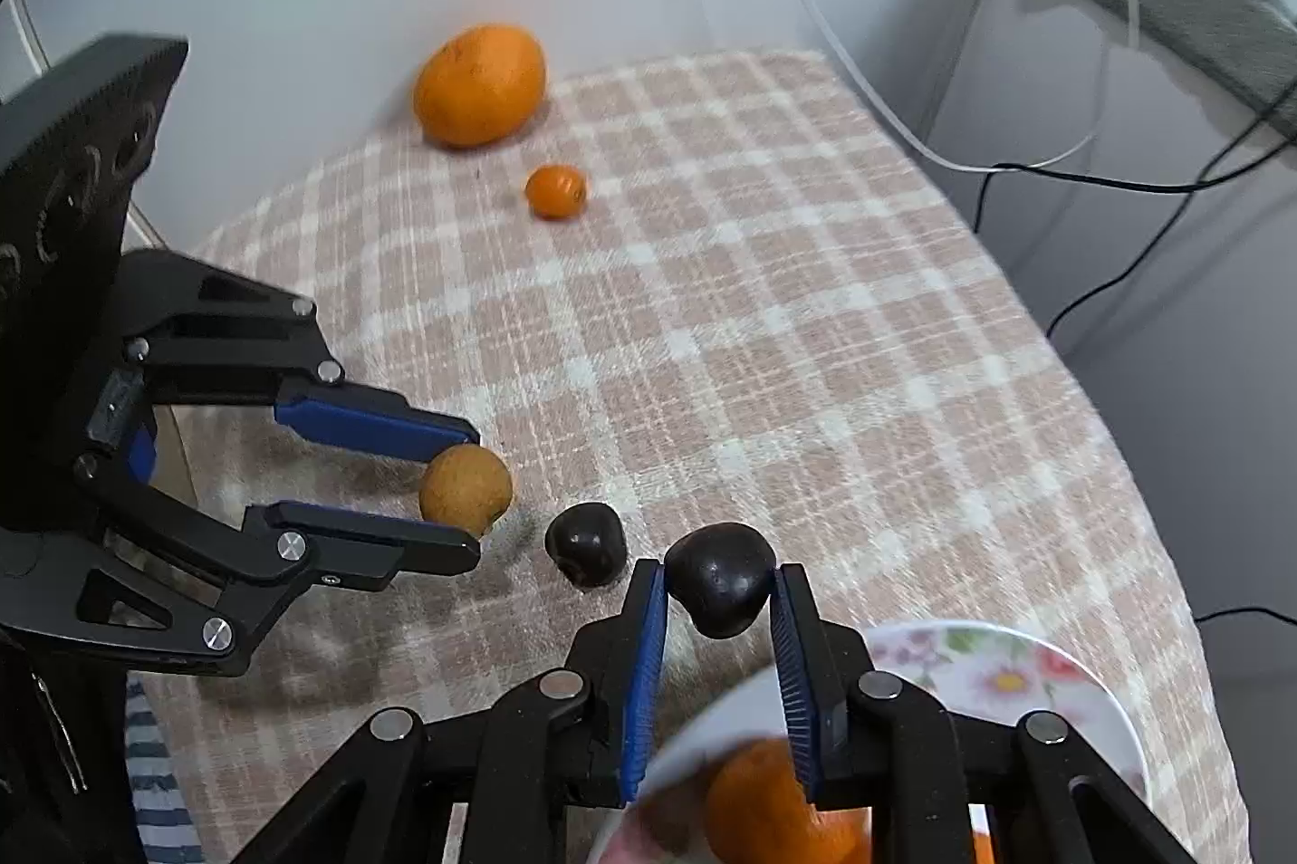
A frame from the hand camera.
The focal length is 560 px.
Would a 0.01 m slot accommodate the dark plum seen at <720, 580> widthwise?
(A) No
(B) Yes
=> (A)
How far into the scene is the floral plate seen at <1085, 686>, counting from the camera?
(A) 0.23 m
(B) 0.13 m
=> (B)
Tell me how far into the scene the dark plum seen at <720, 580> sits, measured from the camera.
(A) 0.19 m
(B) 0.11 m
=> (B)
